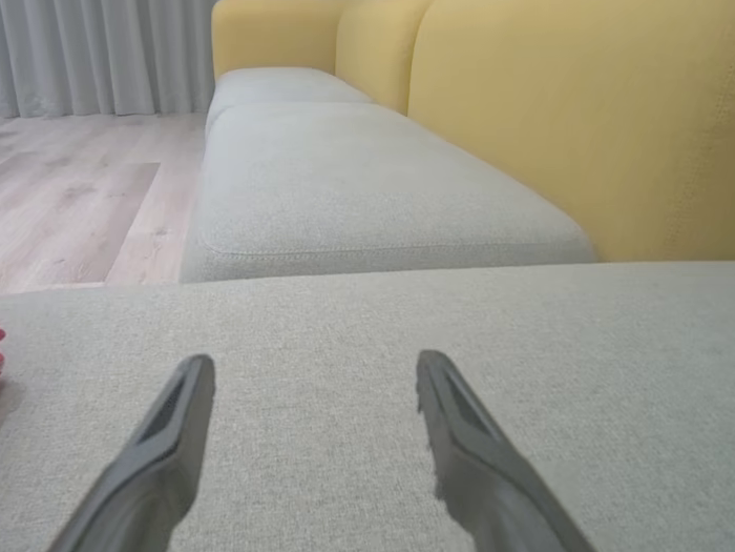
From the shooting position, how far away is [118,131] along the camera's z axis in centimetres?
296.1

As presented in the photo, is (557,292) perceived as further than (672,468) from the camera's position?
Yes

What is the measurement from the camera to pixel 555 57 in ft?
3.00

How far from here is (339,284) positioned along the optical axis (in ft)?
1.53

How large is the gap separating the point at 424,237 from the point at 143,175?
1816mm

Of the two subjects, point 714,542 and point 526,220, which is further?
point 526,220

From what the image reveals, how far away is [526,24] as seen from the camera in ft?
3.32

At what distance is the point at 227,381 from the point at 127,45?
3731mm

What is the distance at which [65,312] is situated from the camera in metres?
0.39

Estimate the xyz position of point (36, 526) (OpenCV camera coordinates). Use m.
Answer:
(-0.153, 0.115, 0.210)

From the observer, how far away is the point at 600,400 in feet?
1.04

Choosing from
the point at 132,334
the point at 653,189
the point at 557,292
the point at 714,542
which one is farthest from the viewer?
the point at 653,189

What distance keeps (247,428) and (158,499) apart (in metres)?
0.22

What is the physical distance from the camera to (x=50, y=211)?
168.4cm

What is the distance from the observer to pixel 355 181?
0.78m

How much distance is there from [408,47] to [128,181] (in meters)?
1.21

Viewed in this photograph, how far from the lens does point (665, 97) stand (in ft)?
2.27

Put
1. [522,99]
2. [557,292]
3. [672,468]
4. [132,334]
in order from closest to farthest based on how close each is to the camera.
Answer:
1. [672,468]
2. [132,334]
3. [557,292]
4. [522,99]

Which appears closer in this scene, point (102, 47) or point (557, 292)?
point (557, 292)

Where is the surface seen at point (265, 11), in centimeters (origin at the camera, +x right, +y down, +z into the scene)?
(-51.7, -132.5, 263.9)

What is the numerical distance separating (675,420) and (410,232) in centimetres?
41.5

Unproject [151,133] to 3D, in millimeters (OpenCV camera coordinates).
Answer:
(-1252, -832, 2938)

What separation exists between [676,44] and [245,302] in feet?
2.04
